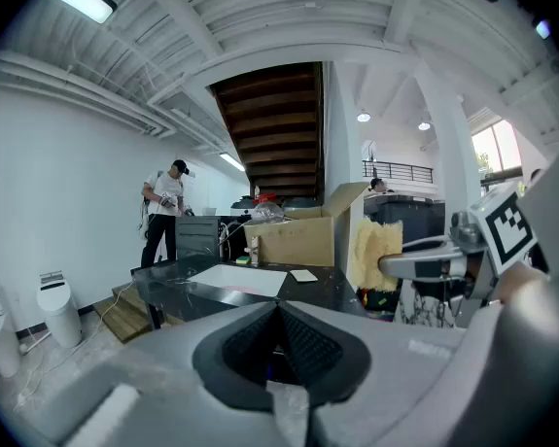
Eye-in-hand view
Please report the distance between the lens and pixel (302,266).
The depth is 80.7 centimetres.
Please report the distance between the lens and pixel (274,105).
The depth is 151.8 centimetres.
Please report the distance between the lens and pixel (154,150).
The depth is 186.8 centimetres.
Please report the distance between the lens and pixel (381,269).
The depth is 16.3 centimetres.
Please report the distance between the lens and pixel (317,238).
The depth is 78.4 centimetres.
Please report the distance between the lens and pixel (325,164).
The depth is 228.5 centimetres.
